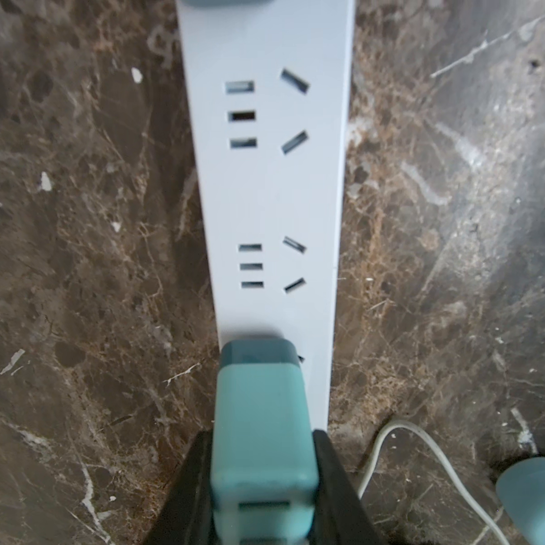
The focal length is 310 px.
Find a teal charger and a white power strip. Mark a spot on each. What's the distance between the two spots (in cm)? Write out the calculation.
Teal charger: pixel (263, 462), depth ≈ 7.0 cm
White power strip: pixel (269, 52), depth ≈ 7.6 cm
Gap in the image plane ≈ 9.2 cm
Depth gap = 7.6 - 7.0 = 0.6 cm
Total distance = sqrt(gap in the image plane^2 + depth gap^2) = sqrt(9.2^2 + 0.6^2) = 9.2 cm
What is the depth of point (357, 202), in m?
0.12
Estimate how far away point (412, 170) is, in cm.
11.4
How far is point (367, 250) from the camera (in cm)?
12.9
